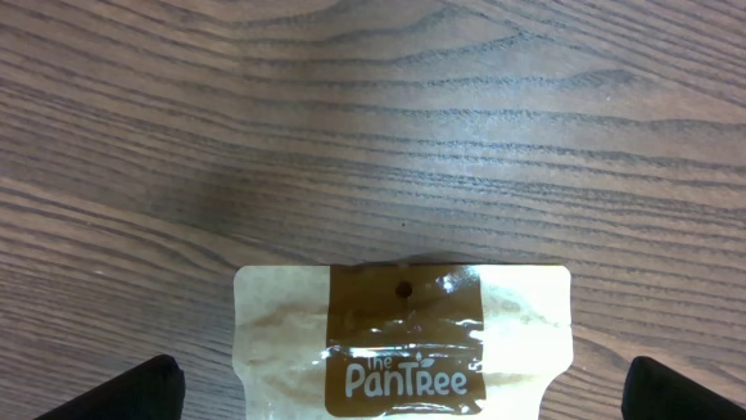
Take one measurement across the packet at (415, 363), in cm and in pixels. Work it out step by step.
Actual span: about 16.7 cm
Endpoints: (234, 363), (570, 363)
Span in the image = 570 - 234 = 336 px
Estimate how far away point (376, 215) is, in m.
0.19
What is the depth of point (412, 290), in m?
0.19
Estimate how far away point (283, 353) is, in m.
0.20
